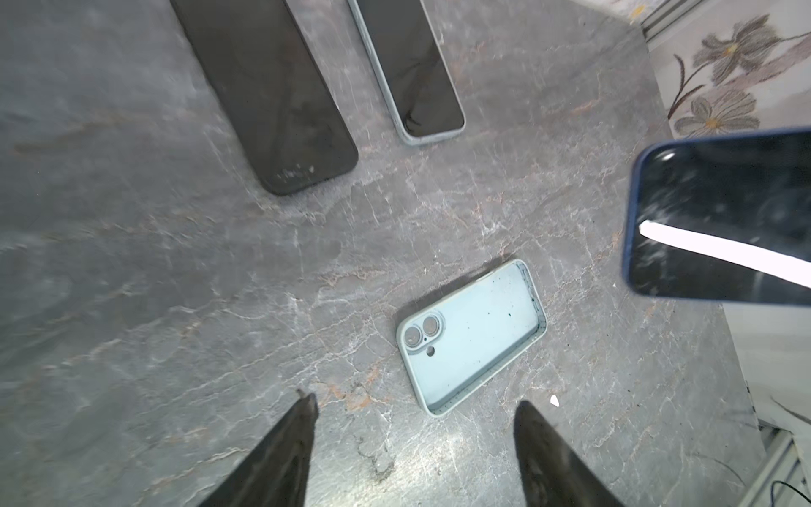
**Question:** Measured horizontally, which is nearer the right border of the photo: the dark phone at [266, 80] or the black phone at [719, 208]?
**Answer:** the black phone

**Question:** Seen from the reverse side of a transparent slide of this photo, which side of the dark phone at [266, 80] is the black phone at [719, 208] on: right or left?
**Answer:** left

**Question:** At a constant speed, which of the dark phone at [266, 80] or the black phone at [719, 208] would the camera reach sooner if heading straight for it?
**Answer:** the black phone

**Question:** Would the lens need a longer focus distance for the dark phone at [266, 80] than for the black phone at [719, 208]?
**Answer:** yes

